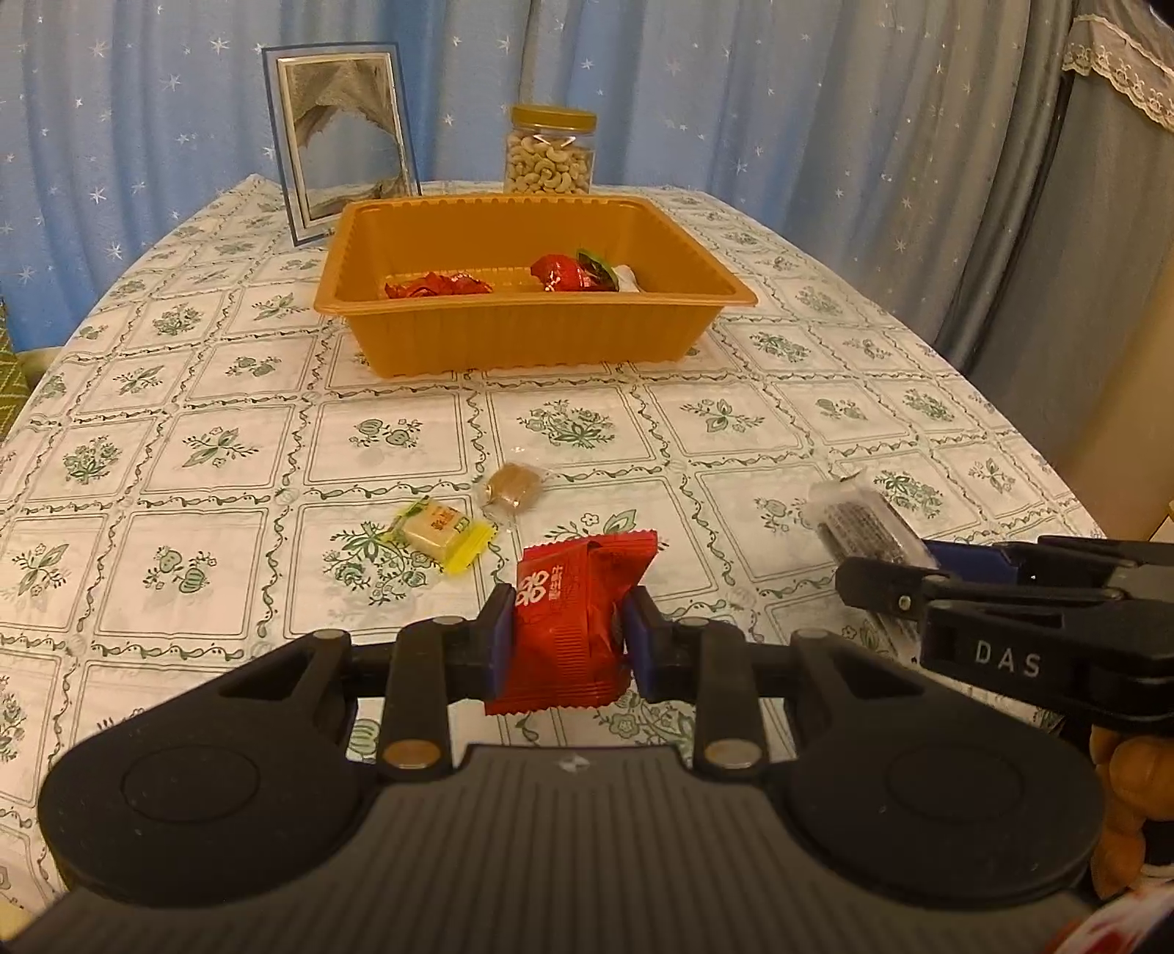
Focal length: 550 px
The distance from the camera to the orange tray is 17.6 inches.
Measured end to end, the yellow-wrapped snack at pixel 430,528 is approximately 1.5 inches.
From the camera's viewpoint, the closer of the yellow-wrapped snack at pixel 430,528 and the red packet at pixel 572,584 is the red packet.
